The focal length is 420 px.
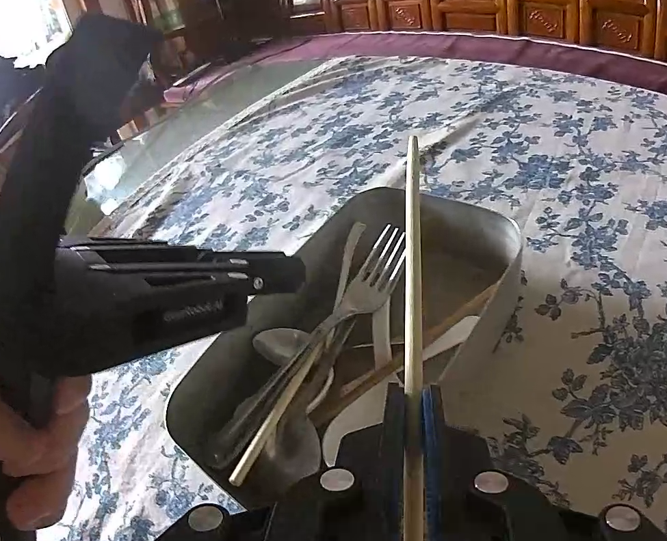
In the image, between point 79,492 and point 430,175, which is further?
point 430,175

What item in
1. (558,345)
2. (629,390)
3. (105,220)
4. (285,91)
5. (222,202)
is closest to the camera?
(629,390)

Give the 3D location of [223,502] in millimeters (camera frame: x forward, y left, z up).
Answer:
(214, 70, -132)

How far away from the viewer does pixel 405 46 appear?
3.593 feet

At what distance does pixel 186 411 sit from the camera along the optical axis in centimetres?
21.3

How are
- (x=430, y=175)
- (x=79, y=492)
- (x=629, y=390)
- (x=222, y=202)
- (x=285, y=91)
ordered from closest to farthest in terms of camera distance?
(x=629, y=390) < (x=79, y=492) < (x=430, y=175) < (x=222, y=202) < (x=285, y=91)

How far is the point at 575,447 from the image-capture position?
17.6 centimetres

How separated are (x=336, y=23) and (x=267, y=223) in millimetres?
1406

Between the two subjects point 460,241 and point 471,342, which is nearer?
point 471,342

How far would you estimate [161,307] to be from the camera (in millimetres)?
118

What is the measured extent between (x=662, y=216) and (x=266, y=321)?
0.31 m

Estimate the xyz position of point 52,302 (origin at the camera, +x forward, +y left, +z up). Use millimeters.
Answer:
(94, 76, -7)

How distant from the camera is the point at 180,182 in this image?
0.52 m

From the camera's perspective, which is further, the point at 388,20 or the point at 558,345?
the point at 388,20

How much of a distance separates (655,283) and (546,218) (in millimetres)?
102

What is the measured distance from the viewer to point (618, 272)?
24.3 centimetres

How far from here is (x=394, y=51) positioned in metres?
1.08

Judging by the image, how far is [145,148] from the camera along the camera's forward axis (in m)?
0.70

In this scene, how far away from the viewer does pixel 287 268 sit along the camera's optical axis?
0.21m

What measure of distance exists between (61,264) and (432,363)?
19.2 centimetres

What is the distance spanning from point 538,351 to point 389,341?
0.292 feet

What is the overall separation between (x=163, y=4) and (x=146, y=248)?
1967mm

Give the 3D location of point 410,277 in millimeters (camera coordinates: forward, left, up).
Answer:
(144, -27, -2)
